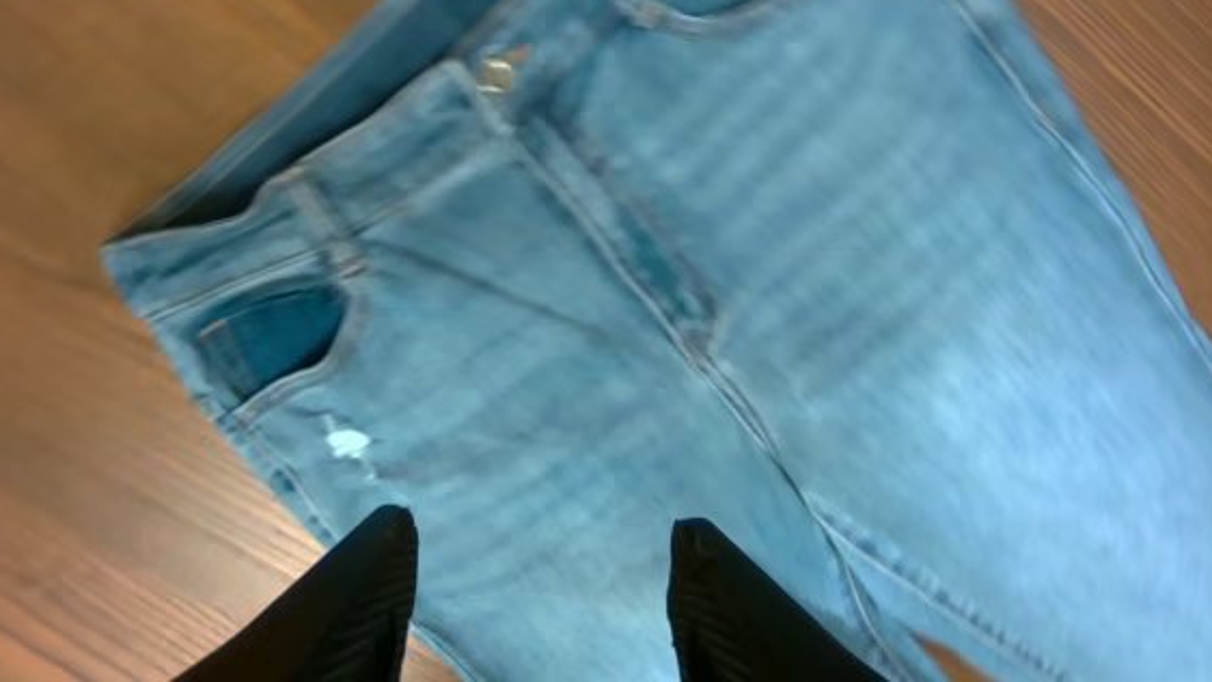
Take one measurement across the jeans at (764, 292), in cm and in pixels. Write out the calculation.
Physical size: about 53.6 cm
Opposite edges: (124, 294), (1176, 291)
Size in the image = sqrt((1176 - 124)^2 + (294 - 291)^2) = 1052 px
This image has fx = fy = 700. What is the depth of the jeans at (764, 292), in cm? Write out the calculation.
Depth = focal length * physical size / size in the image = 700 * 53.6 / 1052 = 35.7 cm
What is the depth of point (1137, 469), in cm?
38.9
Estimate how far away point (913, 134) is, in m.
0.34
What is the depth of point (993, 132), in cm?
34.3
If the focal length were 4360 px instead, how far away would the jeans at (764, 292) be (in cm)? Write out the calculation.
Depth = focal length * physical size / size in the image = 4360 * 53.6 / 1052 = 222.1 cm
